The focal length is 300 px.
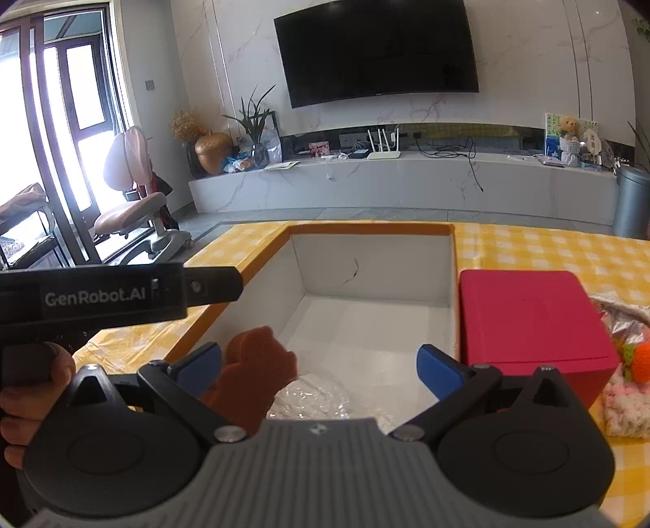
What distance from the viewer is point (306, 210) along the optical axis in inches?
77.87

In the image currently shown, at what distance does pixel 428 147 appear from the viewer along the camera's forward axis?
1.681 metres

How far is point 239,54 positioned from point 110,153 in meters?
1.170

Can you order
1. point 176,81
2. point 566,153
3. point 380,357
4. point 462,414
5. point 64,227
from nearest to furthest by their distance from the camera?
1. point 462,414
2. point 380,357
3. point 566,153
4. point 64,227
5. point 176,81

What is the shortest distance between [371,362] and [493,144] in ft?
5.840

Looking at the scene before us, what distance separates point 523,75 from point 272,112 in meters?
1.697

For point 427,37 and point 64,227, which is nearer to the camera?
point 427,37

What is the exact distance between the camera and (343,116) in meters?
1.804

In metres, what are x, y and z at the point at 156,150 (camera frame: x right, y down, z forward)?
(-1.383, -1.041, 2.134)

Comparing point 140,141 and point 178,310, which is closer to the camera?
point 178,310

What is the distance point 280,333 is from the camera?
38.0 centimetres

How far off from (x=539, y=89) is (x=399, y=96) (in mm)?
890

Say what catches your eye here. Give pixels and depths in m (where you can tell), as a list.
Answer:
- brown sponge (252, 366): 0.261 m
- red box (532, 316): 0.183 m
- clear plastic bag (313, 400)

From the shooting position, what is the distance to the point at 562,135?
121.3cm

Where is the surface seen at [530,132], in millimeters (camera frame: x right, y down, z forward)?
(1246, -851, 1357)

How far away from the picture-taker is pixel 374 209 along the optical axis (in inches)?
70.33

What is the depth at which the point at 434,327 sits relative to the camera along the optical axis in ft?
1.126

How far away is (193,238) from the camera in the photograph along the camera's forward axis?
1.964m
